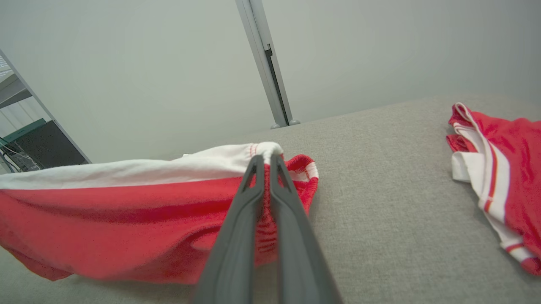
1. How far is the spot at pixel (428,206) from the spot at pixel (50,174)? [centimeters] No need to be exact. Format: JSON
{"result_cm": 33}
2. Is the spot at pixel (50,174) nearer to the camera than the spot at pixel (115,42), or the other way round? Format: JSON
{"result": "spot at pixel (50,174)"}
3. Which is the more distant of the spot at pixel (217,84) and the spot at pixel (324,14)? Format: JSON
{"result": "spot at pixel (217,84)"}
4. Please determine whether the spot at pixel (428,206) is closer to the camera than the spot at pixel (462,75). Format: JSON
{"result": true}
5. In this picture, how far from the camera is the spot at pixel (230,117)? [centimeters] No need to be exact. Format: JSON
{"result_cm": 75}
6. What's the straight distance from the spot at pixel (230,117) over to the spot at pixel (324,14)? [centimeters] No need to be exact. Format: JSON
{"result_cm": 43}
